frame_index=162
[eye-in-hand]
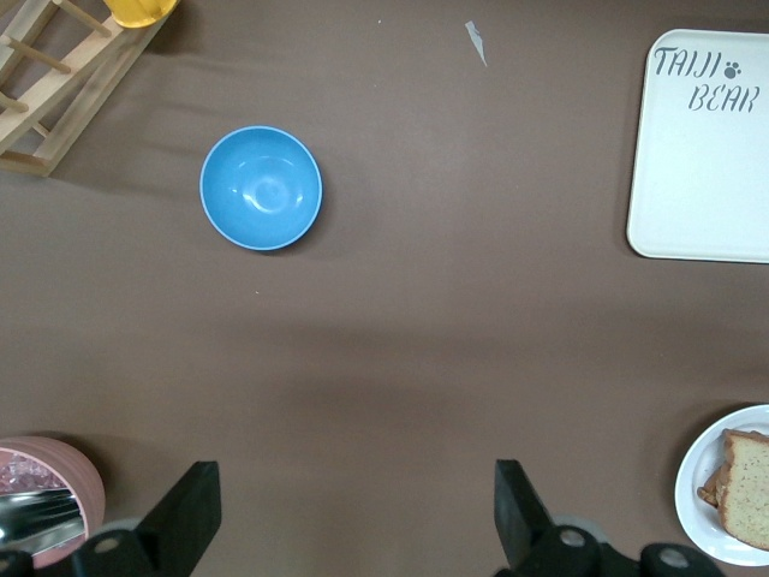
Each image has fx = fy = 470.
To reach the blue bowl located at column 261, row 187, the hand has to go left.
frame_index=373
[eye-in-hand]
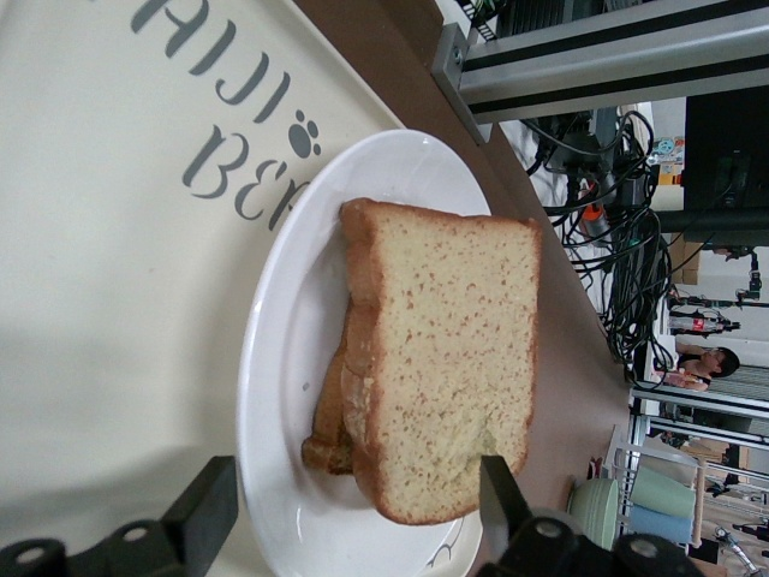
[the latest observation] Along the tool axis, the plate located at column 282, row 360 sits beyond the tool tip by 0.032 m.
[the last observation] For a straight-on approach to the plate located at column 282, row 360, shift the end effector 0.033 m to the left and 0.032 m up.
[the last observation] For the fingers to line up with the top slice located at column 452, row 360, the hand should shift 0.039 m to the right.
